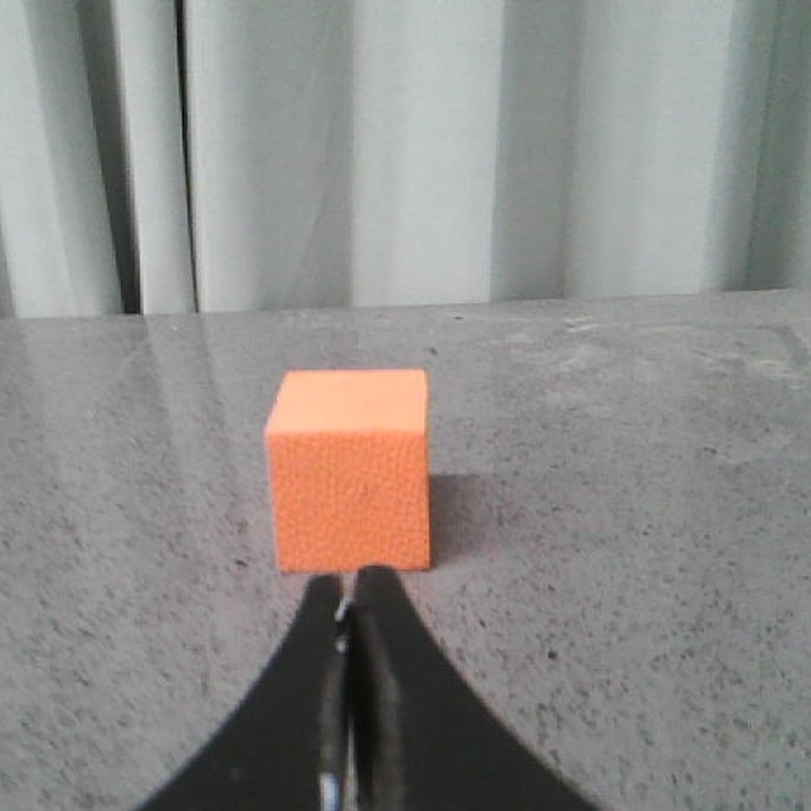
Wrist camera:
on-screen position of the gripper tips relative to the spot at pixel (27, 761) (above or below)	above
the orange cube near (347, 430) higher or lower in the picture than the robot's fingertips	higher
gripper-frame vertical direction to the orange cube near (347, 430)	down
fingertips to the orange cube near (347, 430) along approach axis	190 mm
